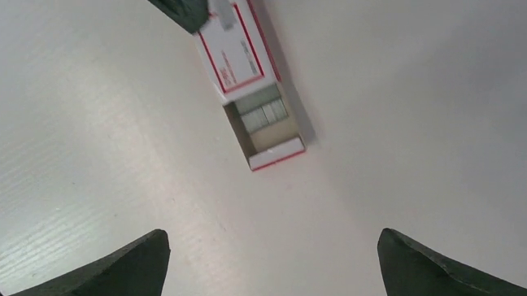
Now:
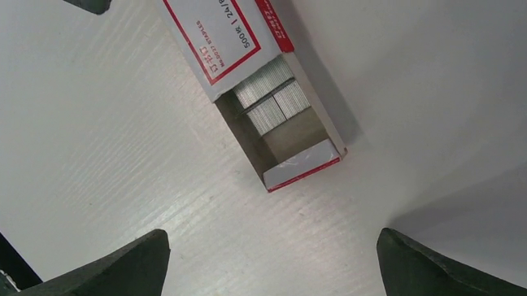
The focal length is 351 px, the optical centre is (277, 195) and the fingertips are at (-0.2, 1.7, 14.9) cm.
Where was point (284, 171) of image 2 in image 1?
[265, 157]
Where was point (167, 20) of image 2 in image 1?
[199, 48]
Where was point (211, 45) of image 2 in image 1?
[229, 68]
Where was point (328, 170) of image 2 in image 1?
[295, 158]
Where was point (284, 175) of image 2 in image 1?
[265, 159]
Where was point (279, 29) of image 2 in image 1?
[275, 66]
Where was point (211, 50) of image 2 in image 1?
[228, 71]
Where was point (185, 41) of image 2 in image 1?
[210, 62]
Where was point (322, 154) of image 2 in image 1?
[293, 147]
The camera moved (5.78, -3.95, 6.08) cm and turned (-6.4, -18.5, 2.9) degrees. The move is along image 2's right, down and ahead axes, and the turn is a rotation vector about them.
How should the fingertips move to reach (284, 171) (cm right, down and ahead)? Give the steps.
Match in image 1: (265, 157)
Lens distortion: small
With the camera's turn undone = (265, 157) rotated by (6.4, 18.5, -2.9) degrees = (379, 112)
Parallax in x = 379 - 284 = 95 px
Pixels from centre = 379 - 277 = 102 px
Depth = (focal length * move right - pixels from centre * move ahead) / parallax = (351 * 5.78 - 102 * 6.08) / 95 = (2028.78 - 620.16) / 95 = 1408.62 / 95 = 14.8 cm
Right of the camera = (x - centre x) * depth / focal length = (284 - 277) * 14.8 / 351 = 0.3 cm
Down from the camera = (y - centre y) * depth / focal length = (171 - 195) * 14.8 / 351 = -1.0 cm
From the fingertips = (right, down, depth) - fingertips = (0.3, -1.0, 14.8) - (-0.2, 1.7, 14.9) = (0.5, -2.7, -0.1) cm
Between the fingers? no
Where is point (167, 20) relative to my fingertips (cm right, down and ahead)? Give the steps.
Match in image 1: (199, 48)
Lens distortion: small
With the camera's turn undone = (199, 48) rotated by (6.4, 18.5, -2.9) degrees = (304, 5)
Parallax in x = 304 - 167 = 137 px
Pixels from centre = 304 - 277 = 27 px
Depth = (focal length * move right - pixels from centre * move ahead) / parallax = (351 * 5.78 - 27 * 6.08) / 137 = (2028.78 - 164.16) / 137 = 1864.62 / 137 = 13.6 cm
Right of the camera = (x - centre x) * depth / focal length = (167 - 277) * 13.6 / 351 = -4.3 cm
Down from the camera = (y - centre y) * depth / focal length = (20 - 195) * 13.6 / 351 = -6.8 cm
From the fingertips = (right, down, depth) - fingertips = (-4.3, -6.8, 13.6) - (-0.2, 1.7, 14.9) = (-4.1, -8.5, -1.3) cm
Between the fingers? no
